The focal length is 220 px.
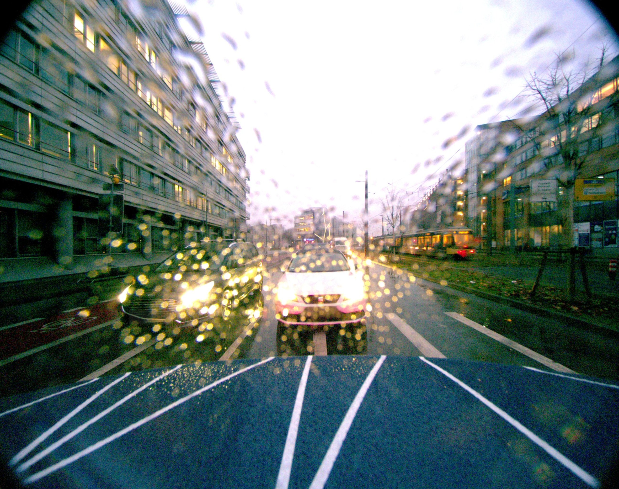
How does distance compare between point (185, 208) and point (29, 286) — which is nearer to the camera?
point (29, 286)

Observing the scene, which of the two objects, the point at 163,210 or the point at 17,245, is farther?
the point at 163,210

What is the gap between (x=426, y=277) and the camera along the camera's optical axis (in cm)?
953

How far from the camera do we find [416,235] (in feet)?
92.5

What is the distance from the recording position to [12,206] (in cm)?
938

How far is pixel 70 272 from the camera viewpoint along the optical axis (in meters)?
11.1

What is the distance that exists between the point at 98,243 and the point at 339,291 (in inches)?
662

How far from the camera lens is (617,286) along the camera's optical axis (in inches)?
348

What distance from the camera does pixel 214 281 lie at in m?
4.31

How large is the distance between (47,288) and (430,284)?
1561 cm

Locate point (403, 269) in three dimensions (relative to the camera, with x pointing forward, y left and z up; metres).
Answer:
(12.53, -5.37, -1.28)

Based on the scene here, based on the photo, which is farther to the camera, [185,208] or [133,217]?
[185,208]

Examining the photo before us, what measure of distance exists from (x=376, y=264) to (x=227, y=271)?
13323 millimetres

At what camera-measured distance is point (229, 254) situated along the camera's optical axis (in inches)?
215

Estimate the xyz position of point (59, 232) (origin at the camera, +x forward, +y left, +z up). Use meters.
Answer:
(10.81, 12.49, 0.73)

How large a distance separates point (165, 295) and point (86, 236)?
14.4 metres

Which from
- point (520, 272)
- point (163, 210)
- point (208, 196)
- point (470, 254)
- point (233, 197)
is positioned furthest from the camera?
point (233, 197)

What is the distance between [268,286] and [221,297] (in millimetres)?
5045

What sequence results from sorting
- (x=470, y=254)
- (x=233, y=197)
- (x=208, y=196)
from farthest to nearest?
(x=233, y=197), (x=208, y=196), (x=470, y=254)

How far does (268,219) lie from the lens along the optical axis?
47.4 m

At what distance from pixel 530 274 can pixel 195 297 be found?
1558 cm

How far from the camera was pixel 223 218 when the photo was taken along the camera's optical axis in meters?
32.8

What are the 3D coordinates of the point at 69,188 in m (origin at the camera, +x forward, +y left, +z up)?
(10.55, 11.73, 2.84)
